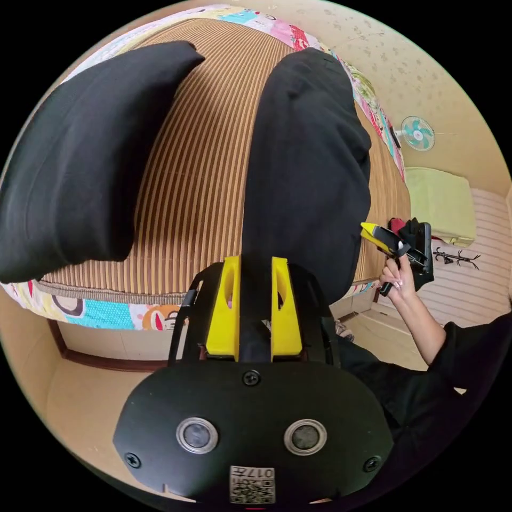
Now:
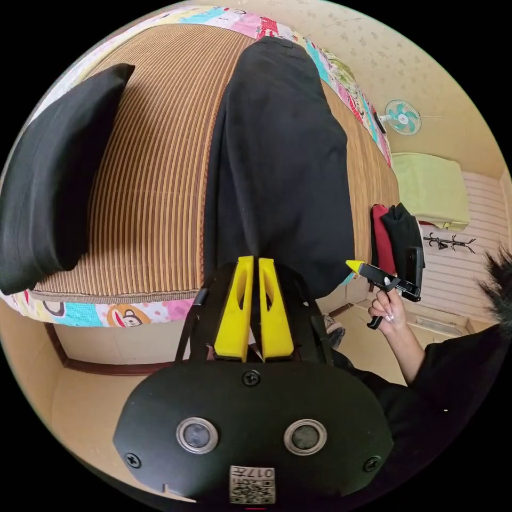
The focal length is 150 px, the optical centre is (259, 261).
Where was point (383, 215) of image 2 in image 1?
[400, 229]
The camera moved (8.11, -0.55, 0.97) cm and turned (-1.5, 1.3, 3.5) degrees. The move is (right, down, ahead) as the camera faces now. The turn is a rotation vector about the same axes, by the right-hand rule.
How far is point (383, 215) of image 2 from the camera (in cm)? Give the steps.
In image 1: (400, 229)
Lens distortion: too large to triangulate
Estimated depth ~ 41.7 cm
